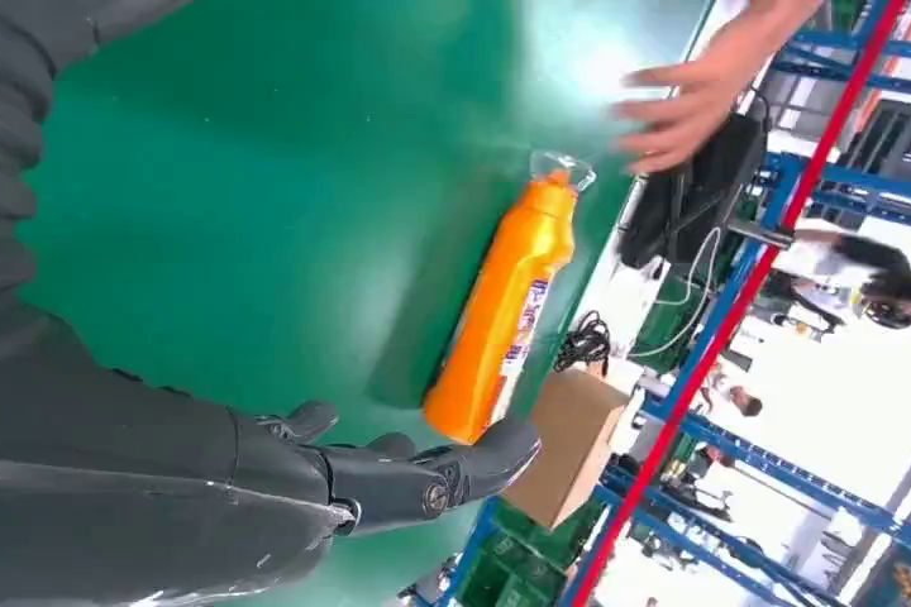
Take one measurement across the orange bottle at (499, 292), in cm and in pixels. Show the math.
Physical size ≈ 7.0 cm
Opposite edges: (476, 283), (540, 310)
Size in pixels = √((540 - 476)² + (310 - 283)²) = 69 px
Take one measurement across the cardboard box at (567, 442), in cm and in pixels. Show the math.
Physical size ≈ 25.1 cm
Opposite edges: (539, 524), (590, 376)
Size in pixels = √((590 - 539)² + (524 - 376)²) = 157 px
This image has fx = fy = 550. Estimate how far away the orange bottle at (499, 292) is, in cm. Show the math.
Depth = focal length · physical size / size in pixels = 550 · 7.0 / 69 = 55.8 cm
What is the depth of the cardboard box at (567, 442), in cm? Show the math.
Depth = focal length · physical size / size in pixels = 550 · 25.1 / 157 = 87.9 cm
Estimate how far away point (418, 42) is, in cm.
35.9
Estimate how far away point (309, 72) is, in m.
0.30
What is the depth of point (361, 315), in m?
0.44
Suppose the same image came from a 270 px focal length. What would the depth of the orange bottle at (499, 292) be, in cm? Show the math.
Depth = focal length · physical size / size in pixels = 270 · 7.0 / 69 = 27.4 cm
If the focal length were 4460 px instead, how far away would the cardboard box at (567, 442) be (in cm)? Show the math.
Depth = focal length · physical size / size in pixels = 4460 · 25.1 / 157 = 713.0 cm
